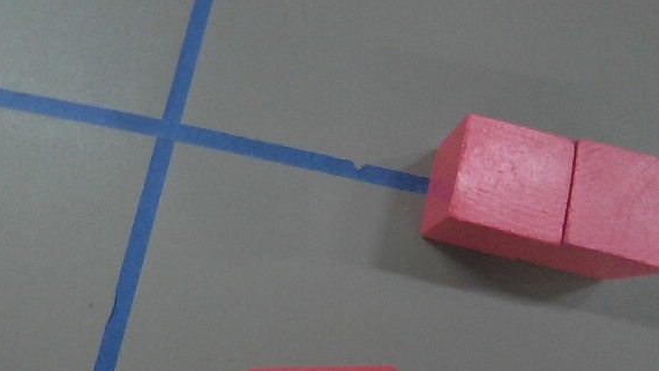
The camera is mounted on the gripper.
The photo places the square block at [501, 180] at a depth of 234 mm.
The span of the square block at [501, 180] from edge to edge is 62 mm.
